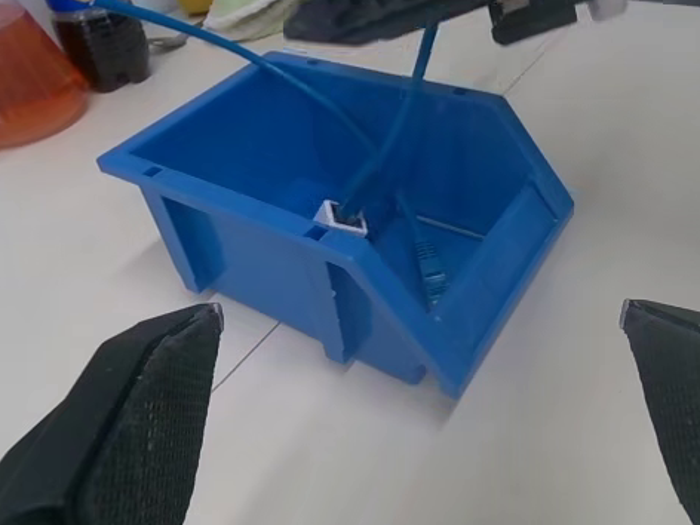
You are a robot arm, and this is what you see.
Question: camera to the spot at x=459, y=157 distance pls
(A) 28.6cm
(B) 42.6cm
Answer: (A) 28.6cm

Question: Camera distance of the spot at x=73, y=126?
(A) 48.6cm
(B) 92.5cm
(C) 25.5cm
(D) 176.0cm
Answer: (A) 48.6cm

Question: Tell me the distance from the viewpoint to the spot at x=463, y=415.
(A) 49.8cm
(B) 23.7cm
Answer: (B) 23.7cm

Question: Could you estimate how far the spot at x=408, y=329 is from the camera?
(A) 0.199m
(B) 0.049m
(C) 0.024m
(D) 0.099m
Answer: (A) 0.199m

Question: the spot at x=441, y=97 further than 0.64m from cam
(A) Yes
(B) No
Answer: (B) No

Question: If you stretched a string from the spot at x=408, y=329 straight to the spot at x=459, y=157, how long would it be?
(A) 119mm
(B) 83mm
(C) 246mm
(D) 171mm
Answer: (A) 119mm

